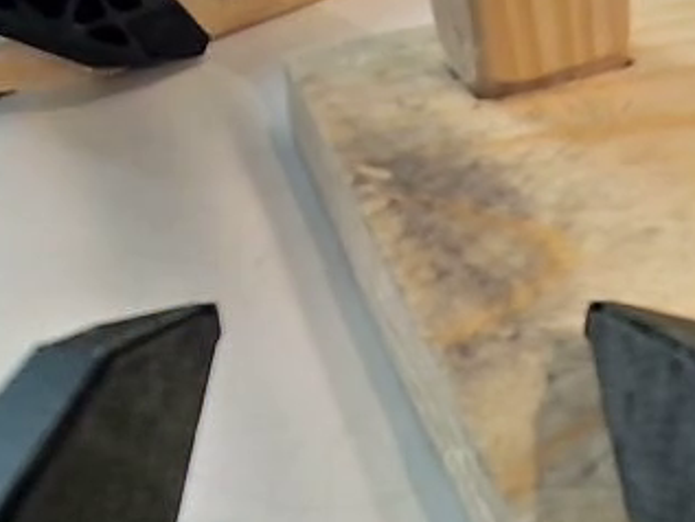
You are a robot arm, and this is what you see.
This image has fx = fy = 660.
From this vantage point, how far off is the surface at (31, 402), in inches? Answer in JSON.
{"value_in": 2.6}
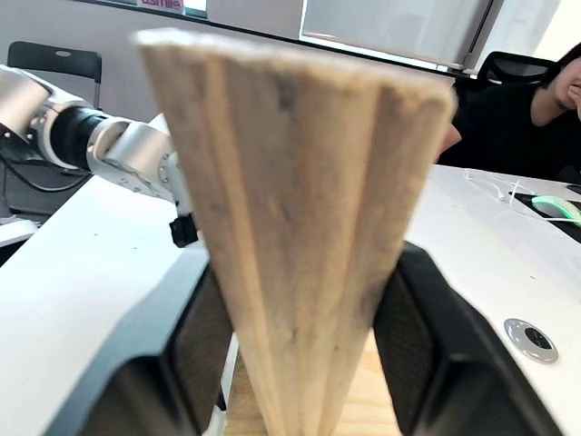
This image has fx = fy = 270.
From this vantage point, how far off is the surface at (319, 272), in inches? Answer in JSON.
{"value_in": 2.4}
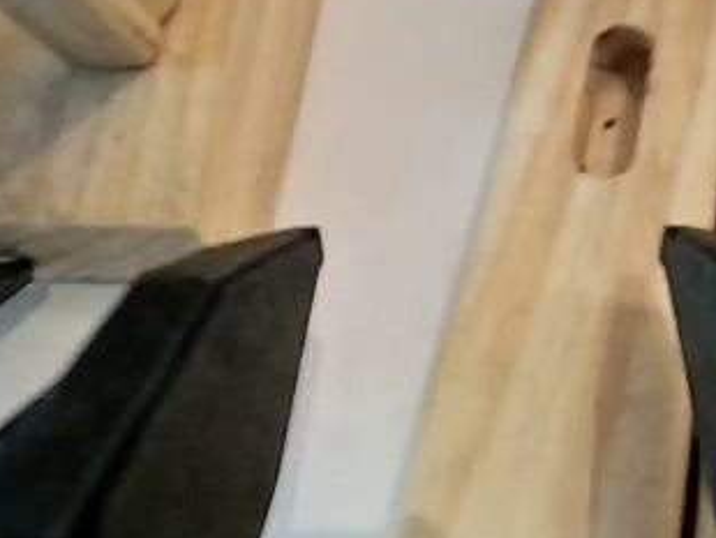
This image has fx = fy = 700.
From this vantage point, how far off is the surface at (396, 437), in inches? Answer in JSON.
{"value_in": 5.1}
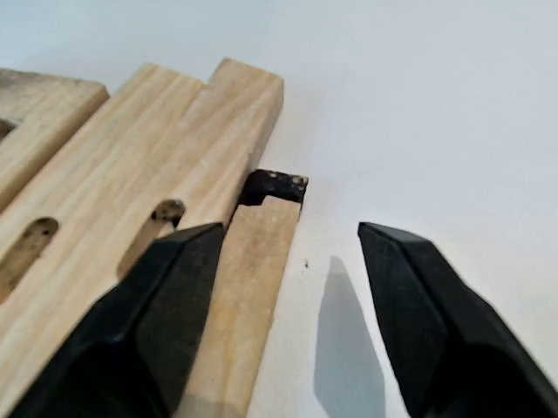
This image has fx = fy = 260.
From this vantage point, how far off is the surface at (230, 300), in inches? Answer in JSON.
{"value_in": 3.8}
